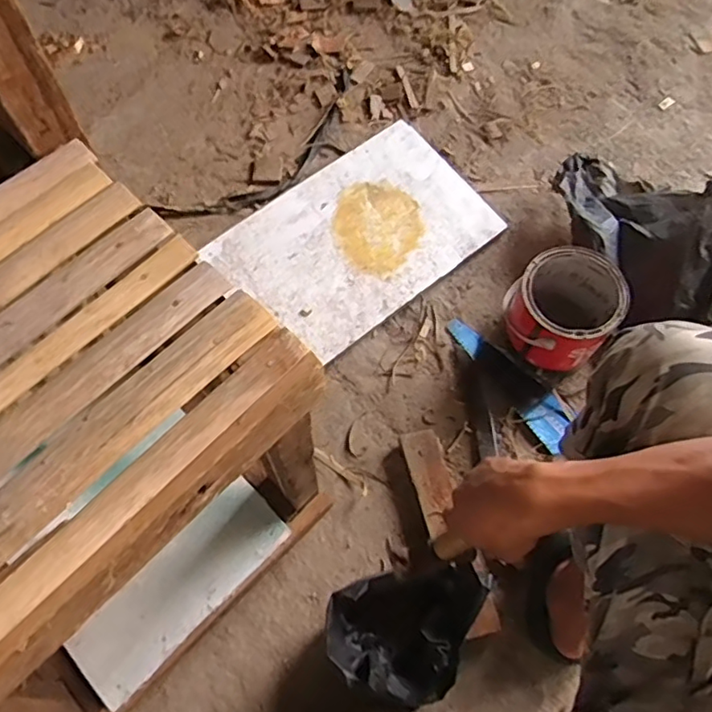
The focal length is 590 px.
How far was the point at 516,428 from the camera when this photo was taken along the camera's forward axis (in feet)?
3.048

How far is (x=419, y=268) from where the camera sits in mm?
1022

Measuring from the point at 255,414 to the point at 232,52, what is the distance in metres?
1.095

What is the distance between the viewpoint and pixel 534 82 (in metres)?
1.227

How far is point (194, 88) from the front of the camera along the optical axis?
1183mm

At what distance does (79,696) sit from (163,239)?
569mm

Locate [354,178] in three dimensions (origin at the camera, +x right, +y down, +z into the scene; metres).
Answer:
(-0.002, -0.322, 1.068)

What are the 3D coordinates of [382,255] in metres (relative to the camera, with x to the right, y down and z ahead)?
(0.047, -0.175, 1.022)

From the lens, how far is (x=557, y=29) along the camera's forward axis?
4.194ft

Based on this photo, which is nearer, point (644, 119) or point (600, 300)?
point (600, 300)

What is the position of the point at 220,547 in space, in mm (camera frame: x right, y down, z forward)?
(-171, 242, 746)

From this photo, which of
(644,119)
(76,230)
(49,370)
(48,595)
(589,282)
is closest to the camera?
(48,595)

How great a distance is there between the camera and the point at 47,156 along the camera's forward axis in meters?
0.447

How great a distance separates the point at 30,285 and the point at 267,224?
653 mm

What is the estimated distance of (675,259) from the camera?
926 mm

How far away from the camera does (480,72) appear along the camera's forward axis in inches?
47.50

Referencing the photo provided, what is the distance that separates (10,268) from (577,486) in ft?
1.421

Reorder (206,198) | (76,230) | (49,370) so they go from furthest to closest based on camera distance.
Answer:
(206,198) > (76,230) > (49,370)

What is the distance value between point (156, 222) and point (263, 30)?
3.328ft

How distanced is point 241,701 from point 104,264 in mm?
636

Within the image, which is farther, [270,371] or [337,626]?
[337,626]

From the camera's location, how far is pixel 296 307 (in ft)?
3.235

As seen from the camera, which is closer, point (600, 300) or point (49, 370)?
point (49, 370)
